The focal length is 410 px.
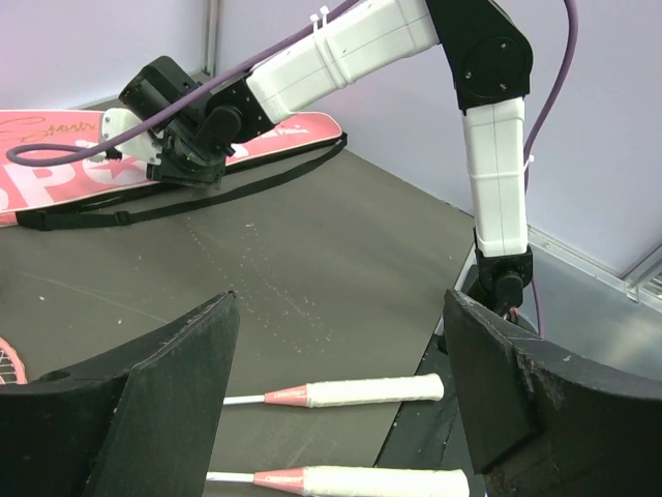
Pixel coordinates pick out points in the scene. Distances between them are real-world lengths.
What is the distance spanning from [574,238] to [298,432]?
2.154 ft

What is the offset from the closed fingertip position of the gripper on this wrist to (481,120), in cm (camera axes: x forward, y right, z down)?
(24.0, 14.0, -14.4)

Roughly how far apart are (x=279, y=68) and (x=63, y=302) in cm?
34.9

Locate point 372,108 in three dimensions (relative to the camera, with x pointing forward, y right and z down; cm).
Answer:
(83.4, 7.6, -29.1)

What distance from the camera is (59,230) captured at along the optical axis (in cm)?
51.4

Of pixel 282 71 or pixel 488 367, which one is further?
pixel 282 71

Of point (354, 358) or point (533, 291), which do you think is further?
point (533, 291)

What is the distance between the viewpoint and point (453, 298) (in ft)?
0.445

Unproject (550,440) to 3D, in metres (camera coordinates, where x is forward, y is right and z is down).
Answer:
(0.072, 0.039, 0.034)

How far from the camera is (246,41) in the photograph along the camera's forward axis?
895 mm

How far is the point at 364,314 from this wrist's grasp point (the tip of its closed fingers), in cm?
41.2

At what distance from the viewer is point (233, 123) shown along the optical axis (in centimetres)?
43.4

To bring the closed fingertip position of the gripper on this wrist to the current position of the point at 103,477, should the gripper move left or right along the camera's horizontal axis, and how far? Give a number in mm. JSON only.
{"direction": "left", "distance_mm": 41}

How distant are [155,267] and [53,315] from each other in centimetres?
12.1

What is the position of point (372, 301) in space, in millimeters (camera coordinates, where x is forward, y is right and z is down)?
(573, 52, 74)

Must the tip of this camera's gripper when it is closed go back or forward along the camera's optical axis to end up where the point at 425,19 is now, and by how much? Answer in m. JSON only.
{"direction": "forward", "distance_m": 0.197}

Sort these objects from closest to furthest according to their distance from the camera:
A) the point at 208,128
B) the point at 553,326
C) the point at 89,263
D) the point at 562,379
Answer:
the point at 562,379
the point at 208,128
the point at 89,263
the point at 553,326

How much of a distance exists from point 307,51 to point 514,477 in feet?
1.269

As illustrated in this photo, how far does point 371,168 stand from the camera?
82.3 centimetres

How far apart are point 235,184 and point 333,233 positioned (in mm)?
183

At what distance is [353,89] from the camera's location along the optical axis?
2.736 feet

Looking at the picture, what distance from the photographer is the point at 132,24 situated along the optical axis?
0.744 meters

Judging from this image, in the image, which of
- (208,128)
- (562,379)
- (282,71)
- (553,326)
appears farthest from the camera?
(553,326)

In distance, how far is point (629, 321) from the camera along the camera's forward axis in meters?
0.692

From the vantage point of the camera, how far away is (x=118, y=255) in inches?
20.21

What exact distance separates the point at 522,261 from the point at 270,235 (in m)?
0.350

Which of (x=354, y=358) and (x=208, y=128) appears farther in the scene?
(x=354, y=358)
